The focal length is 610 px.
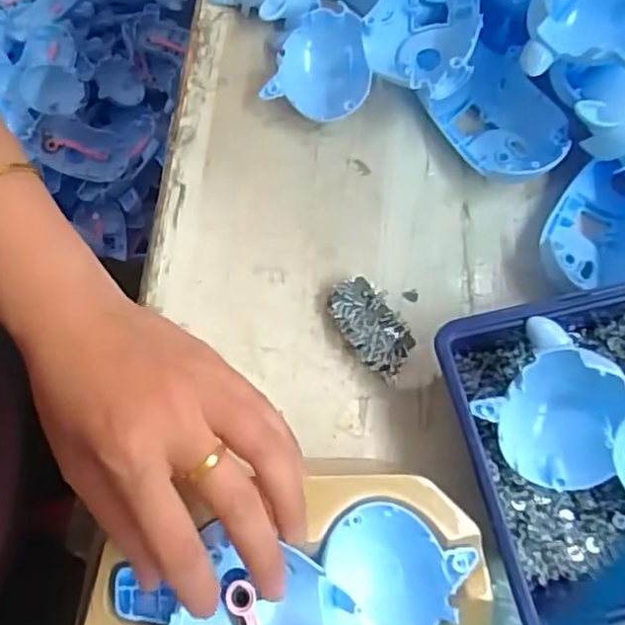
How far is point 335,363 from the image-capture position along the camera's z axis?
14.42 inches

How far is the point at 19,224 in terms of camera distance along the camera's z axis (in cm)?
26.6

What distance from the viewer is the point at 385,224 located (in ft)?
1.287

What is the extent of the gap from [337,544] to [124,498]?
107mm

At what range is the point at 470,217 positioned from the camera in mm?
406

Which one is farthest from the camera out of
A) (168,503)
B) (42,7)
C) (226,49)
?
(42,7)

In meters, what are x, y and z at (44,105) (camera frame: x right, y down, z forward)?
(-0.317, -0.244, 0.655)

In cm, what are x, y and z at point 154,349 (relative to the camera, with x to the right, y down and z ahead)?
(-7.2, 1.5, 26.9)

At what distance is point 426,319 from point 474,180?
3.97 inches

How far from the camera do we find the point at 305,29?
0.379 m

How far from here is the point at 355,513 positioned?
30.4 cm

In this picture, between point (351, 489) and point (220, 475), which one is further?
point (351, 489)

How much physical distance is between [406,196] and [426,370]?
0.110m

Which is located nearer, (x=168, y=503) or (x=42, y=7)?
(x=168, y=503)

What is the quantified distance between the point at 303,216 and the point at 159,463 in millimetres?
189

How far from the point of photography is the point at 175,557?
23.7 cm

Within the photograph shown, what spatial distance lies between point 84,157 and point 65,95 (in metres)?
0.076

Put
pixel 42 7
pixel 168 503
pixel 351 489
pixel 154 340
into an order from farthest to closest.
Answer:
pixel 42 7, pixel 351 489, pixel 154 340, pixel 168 503

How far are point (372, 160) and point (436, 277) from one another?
8.5 centimetres

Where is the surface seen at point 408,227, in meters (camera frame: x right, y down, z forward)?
(0.058, -0.057, 0.396)

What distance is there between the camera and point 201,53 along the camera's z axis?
38.6cm

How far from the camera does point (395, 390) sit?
0.371 meters

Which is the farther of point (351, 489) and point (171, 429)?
point (351, 489)
